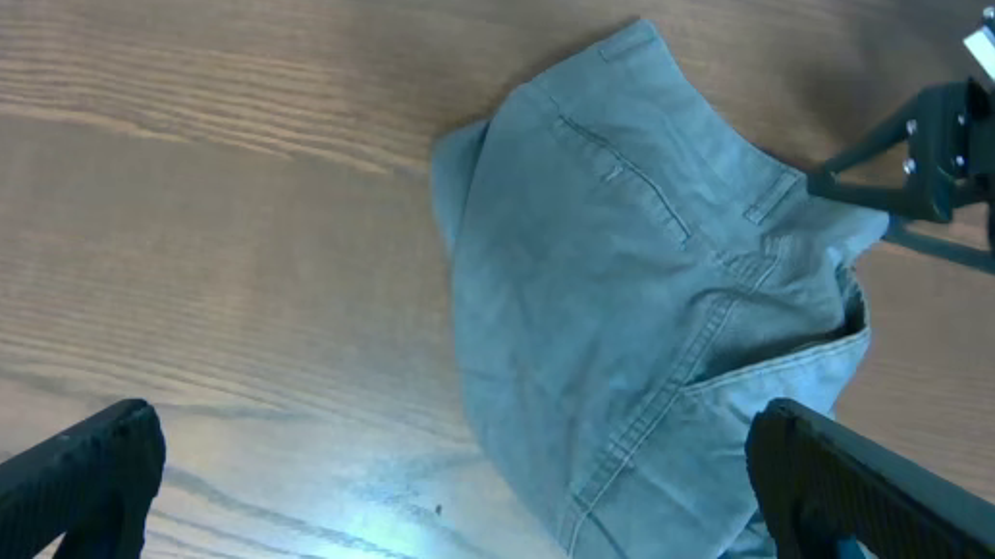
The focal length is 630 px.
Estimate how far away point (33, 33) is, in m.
0.509
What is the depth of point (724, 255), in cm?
45.1
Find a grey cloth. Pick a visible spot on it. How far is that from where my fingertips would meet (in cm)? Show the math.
Where the fingertips would meet: pixel (453, 433), depth ~ 9.5 cm
Grey cloth: pixel (658, 307), depth ~ 43.9 cm
Forward = object depth - fingertip depth = 43.9 - 9.5 = 34.4 cm
Right of the fingertips ~ 14.0 cm
Down from the fingertips ~ 3.3 cm
Straight-line distance = sqrt(forward**2 + right**2 + down**2) = sqrt(34.4**2 + 14.0**2 + 3.3**2) = 37.3 cm
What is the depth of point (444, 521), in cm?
41.9
